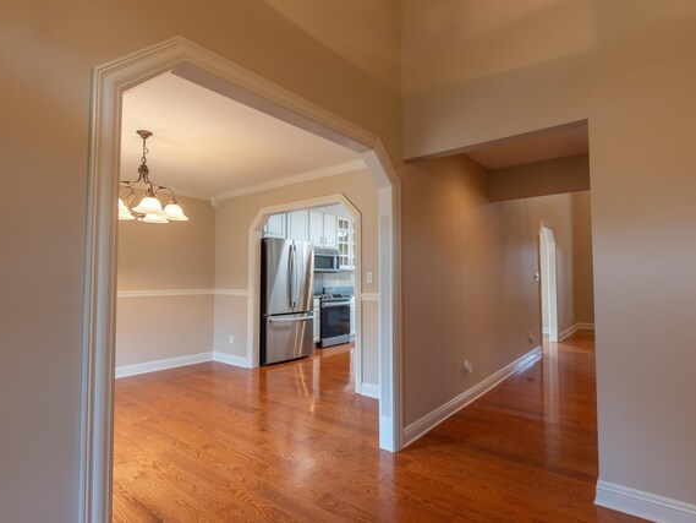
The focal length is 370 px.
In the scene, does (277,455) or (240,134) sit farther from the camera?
(240,134)

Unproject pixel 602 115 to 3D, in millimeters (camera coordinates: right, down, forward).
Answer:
(1426, -816, 2041)

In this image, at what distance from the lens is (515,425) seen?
3.10m

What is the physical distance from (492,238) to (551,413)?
190 centimetres

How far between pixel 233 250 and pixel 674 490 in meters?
5.07

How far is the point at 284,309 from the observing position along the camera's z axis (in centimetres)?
537

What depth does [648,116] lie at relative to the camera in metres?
1.91

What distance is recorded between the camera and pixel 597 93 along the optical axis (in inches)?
81.0

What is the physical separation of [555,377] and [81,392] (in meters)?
4.88

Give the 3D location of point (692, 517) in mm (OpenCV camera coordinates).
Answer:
(1676, 1243, 1764)

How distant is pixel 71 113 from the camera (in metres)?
1.15

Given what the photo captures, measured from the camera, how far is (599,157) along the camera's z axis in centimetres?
204

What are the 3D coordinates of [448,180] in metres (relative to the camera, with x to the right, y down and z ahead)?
(0.93, -0.75, 3.39)

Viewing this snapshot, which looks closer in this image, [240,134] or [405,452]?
[405,452]

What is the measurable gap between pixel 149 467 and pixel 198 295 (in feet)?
10.7

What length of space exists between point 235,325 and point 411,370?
10.7 feet

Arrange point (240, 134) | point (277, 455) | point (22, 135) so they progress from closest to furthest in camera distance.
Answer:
point (22, 135) < point (277, 455) < point (240, 134)

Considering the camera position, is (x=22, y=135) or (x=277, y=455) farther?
(x=277, y=455)

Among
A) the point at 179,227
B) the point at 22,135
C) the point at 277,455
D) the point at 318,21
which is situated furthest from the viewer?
the point at 179,227

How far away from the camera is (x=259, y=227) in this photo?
5069 millimetres

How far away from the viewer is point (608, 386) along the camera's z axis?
2.00 metres

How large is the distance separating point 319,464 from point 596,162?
2.52 m

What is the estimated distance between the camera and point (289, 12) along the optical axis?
6.37 feet
